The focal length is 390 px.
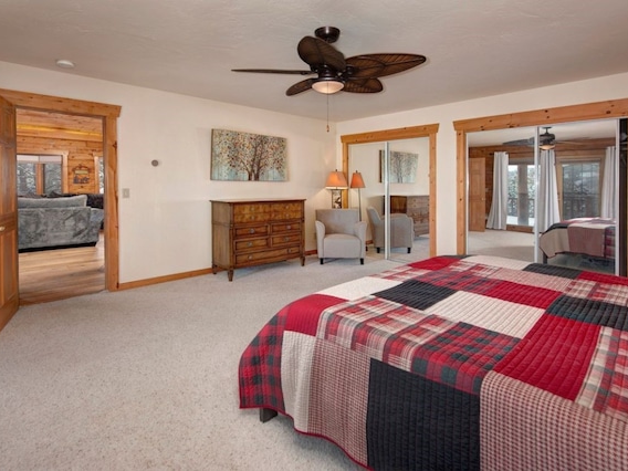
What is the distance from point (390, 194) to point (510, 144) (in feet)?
6.72

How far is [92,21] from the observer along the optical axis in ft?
9.18

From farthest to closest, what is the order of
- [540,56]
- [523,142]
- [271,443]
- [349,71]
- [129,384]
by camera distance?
[523,142]
[540,56]
[349,71]
[129,384]
[271,443]

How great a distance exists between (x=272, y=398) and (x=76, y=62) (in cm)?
367

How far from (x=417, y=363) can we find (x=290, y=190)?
5323 mm

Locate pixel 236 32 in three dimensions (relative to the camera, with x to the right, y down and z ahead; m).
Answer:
(-0.61, -1.57, 3.01)

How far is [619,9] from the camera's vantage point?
2714 mm

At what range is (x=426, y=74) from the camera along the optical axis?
13.6ft

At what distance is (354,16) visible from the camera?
275 cm

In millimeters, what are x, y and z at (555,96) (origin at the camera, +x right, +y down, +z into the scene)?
(2858, -1643, 4651)

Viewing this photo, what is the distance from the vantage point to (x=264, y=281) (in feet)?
16.4

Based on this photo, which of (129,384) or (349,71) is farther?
(349,71)

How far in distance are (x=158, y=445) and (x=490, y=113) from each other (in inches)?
206

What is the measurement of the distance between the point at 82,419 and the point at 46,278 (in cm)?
386

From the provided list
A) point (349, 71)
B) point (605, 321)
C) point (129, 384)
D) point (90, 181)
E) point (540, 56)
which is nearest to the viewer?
point (605, 321)

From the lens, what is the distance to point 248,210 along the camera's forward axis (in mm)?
5191

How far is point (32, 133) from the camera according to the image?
10252 mm

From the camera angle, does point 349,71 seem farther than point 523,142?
No

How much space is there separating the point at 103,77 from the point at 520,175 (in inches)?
209

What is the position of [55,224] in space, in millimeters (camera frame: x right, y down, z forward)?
(-4809, -196, 7181)

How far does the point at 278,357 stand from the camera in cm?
181

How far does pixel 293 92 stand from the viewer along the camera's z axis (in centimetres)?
336

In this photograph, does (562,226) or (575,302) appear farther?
(562,226)
